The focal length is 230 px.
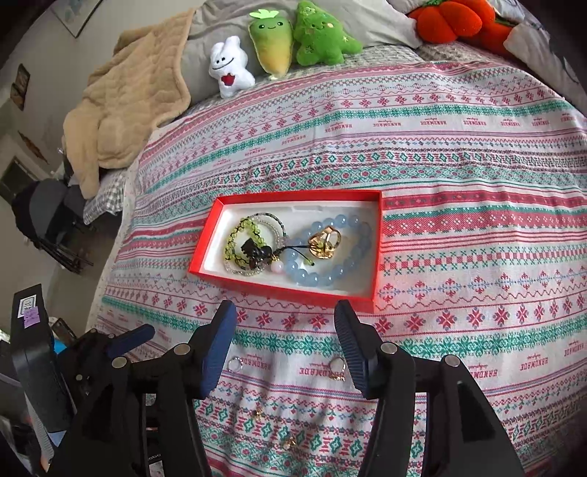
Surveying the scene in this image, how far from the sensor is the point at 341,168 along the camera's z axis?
0.247 m

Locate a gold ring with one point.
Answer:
[325,242]

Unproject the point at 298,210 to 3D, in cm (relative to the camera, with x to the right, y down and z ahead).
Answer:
(1.1, -3.7, 21.8)

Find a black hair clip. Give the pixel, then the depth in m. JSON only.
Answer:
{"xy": [257, 253], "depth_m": 0.202}

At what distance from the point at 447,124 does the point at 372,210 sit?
211 mm

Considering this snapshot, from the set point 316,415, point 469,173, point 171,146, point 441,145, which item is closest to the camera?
point 316,415

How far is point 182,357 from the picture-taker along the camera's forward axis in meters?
0.070

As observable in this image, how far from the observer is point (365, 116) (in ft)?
0.900

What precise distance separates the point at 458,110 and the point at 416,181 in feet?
0.564

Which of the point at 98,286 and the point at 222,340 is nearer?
the point at 222,340

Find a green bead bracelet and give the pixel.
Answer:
[239,239]

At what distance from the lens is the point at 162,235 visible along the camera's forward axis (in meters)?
0.359

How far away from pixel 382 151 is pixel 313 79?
8.93 inches

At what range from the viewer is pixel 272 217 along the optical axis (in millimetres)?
222

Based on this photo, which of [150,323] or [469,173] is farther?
[150,323]

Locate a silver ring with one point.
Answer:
(235,364)

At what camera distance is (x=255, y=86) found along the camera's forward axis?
0.473m

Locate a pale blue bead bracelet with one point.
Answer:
(330, 273)

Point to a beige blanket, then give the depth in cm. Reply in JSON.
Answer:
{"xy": [125, 106], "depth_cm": 59.0}

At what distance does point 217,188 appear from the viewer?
1.046 feet

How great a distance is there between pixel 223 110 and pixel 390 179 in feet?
1.239

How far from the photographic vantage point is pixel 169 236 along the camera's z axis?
34.4 centimetres

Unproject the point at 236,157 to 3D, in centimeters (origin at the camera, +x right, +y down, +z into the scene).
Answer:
(-8.8, -15.7, 36.6)
